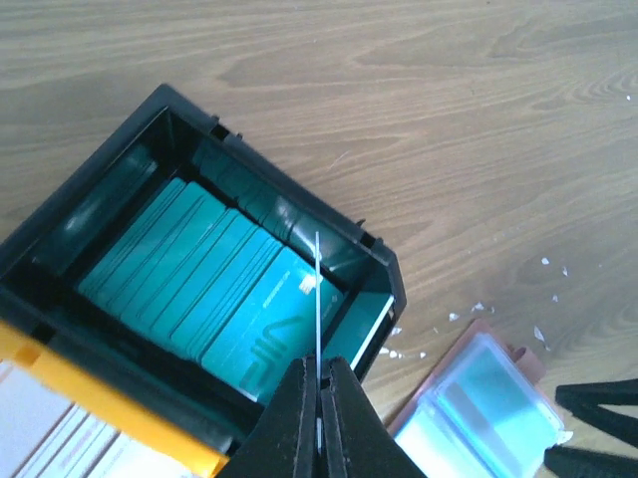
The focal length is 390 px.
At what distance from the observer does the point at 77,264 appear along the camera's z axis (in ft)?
0.696

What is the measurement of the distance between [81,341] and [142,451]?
0.303 ft

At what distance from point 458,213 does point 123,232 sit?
0.241m

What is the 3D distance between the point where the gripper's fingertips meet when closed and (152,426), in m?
0.099

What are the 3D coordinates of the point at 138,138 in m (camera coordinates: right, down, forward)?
(-0.082, -0.048, 0.177)

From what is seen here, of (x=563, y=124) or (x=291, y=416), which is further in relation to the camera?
(x=563, y=124)

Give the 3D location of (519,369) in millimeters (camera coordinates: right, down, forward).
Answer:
(147, 92, 282)

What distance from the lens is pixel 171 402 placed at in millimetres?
159

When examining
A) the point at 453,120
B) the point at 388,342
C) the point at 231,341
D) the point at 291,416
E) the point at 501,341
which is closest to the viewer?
the point at 291,416

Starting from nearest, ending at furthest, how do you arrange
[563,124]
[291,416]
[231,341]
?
[291,416] < [231,341] < [563,124]

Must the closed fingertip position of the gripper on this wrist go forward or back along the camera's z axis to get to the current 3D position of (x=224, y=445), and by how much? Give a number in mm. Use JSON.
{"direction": "forward", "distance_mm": 67}

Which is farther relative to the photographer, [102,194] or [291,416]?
[102,194]

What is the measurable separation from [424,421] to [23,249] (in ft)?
0.806

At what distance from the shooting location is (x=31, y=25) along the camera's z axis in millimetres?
244

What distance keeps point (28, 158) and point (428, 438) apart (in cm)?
30.5

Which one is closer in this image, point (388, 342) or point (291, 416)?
point (291, 416)

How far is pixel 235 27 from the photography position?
0.285 m

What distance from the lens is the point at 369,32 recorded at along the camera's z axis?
0.319 metres

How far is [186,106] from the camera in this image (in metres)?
0.184

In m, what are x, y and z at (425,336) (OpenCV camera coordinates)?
(0.078, 0.067, 0.283)

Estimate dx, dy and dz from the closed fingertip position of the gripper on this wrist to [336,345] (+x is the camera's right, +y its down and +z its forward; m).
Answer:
(0.010, 0.026, 0.137)

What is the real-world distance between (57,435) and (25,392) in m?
0.027

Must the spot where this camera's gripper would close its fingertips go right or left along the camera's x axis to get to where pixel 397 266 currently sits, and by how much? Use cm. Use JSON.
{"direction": "right", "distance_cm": 4.1}

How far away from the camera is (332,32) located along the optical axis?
308mm

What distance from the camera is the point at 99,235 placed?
0.710 ft

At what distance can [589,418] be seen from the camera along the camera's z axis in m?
0.233
